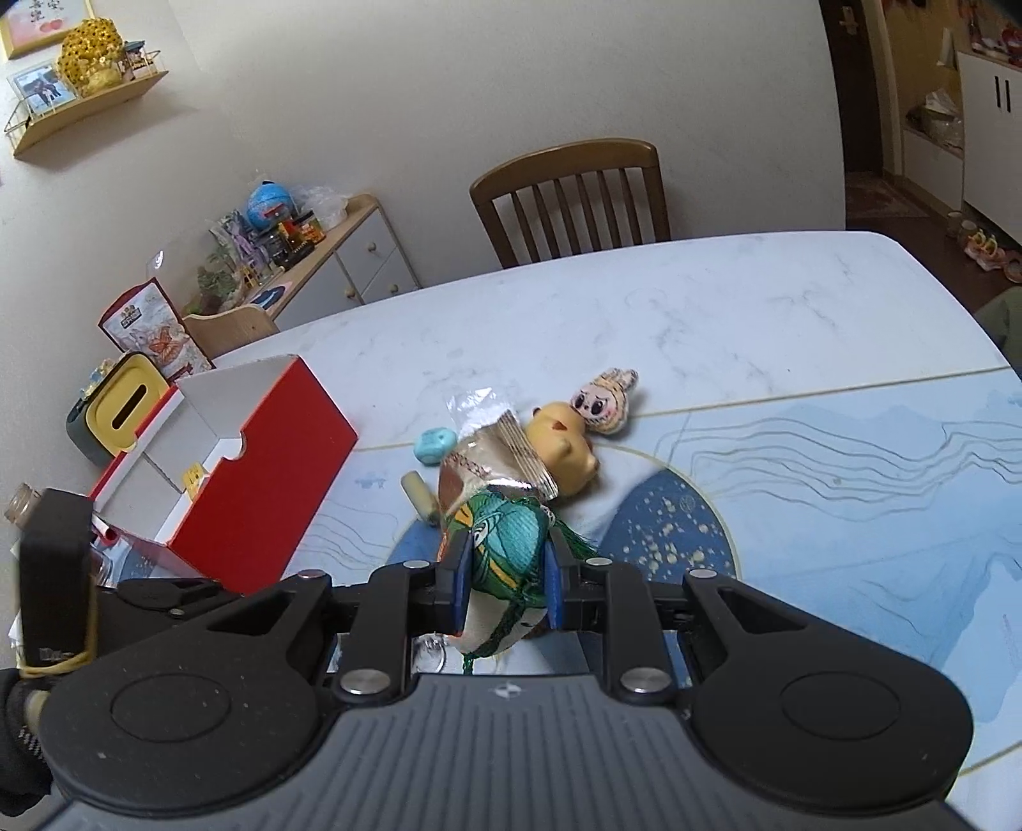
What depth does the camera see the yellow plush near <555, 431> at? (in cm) 31.2 centimetres
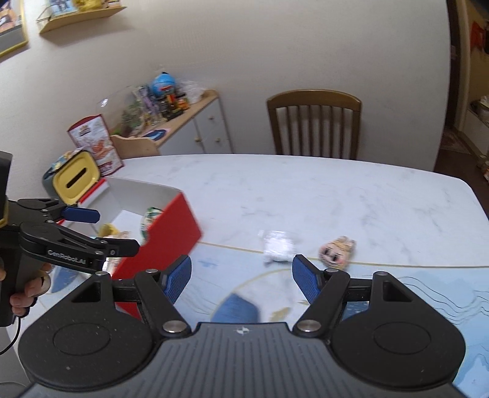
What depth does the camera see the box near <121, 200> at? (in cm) 52.0 centimetres
